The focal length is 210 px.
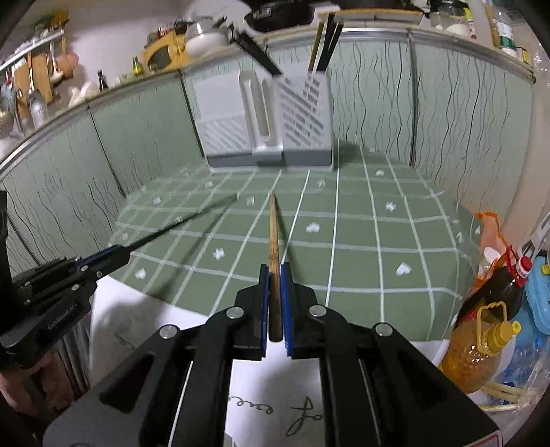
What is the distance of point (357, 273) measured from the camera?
0.609 ft

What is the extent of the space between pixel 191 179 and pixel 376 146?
53.5 cm

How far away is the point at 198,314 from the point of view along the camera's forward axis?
17.5cm

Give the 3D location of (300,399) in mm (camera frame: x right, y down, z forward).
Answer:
(18, 120, 108)

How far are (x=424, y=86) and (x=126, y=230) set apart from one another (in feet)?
2.484

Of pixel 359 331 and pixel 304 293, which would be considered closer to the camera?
pixel 359 331

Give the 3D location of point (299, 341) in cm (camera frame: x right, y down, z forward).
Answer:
(0.9, 4.3, 6.9)

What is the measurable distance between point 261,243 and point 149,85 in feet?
2.816

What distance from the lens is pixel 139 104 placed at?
623 millimetres

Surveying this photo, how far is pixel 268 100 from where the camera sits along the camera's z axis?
11.51 inches

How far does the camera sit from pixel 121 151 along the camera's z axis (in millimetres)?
622

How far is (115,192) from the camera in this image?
2.108ft

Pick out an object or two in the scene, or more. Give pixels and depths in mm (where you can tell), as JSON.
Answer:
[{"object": "black chopstick", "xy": [180, 222], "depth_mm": 288}, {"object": "wooden chopstick", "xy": [273, 234]}]

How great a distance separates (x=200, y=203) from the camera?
0.323 metres

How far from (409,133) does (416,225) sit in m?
0.444

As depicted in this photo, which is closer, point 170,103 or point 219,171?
point 219,171

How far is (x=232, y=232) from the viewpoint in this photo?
256mm
